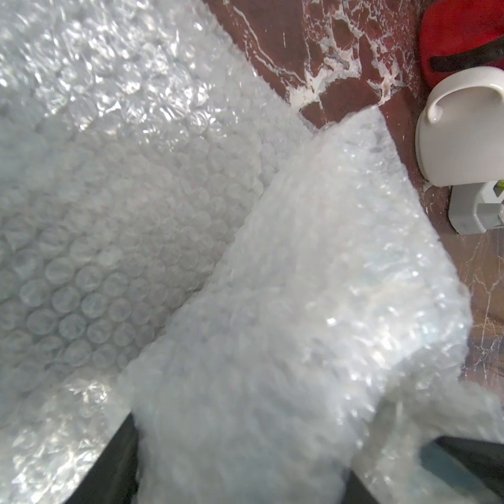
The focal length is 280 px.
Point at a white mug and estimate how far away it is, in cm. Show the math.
Position in the image: (482, 126)
Opposite edges: (479, 67), (492, 181)
Apparent size = sqrt((492 - 479)**2 + (181 - 67)**2) = 115 px
Actual size ~ 9.4 cm
Depth = focal length * actual size / apparent size = 280 * 9.4 / 115 = 22.9 cm
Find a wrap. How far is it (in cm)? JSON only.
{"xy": [32, 262], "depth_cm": 10.5}
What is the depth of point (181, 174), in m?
0.136
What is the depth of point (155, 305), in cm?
13.3
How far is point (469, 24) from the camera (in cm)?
23.7
